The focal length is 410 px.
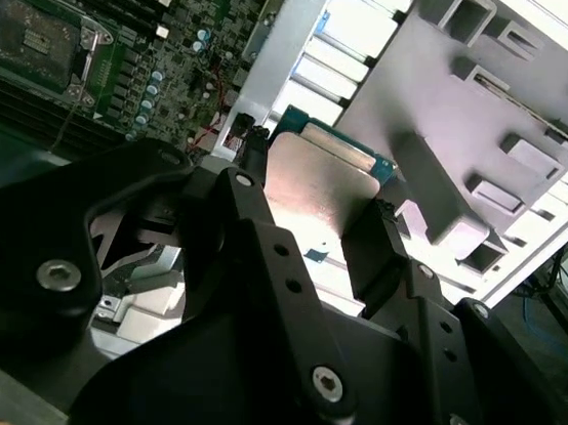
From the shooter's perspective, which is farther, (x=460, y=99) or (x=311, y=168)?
(x=460, y=99)

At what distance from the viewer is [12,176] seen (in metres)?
0.319

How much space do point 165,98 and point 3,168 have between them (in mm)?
140

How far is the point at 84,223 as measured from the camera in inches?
2.95

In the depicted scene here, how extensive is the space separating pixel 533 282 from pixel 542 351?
83.7cm

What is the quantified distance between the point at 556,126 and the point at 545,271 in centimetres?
108.8

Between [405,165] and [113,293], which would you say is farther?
[405,165]

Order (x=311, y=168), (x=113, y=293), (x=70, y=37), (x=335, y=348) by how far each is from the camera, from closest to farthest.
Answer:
(x=335, y=348), (x=311, y=168), (x=113, y=293), (x=70, y=37)

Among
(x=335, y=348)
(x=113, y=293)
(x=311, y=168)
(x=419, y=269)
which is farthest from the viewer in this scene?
(x=113, y=293)

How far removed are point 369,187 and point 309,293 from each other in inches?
3.01

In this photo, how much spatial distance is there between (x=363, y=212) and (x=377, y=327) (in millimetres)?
66

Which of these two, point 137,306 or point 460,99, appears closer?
point 137,306

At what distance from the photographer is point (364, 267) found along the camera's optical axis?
0.138m

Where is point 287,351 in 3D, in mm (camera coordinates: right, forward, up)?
(1, 64, -22)

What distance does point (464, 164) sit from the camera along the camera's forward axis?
15.03 inches

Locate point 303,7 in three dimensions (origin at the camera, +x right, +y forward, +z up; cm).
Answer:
(0.8, 16.3, 8.2)

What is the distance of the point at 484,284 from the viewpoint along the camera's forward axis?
0.476 meters

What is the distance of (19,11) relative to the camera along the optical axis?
296 millimetres

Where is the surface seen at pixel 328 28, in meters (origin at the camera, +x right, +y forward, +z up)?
(0.036, 0.323, 0.147)

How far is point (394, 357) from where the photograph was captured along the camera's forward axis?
0.273 ft

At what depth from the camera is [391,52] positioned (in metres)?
0.329

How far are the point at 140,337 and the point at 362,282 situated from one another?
0.191m

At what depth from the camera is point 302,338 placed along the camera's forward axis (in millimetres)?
67
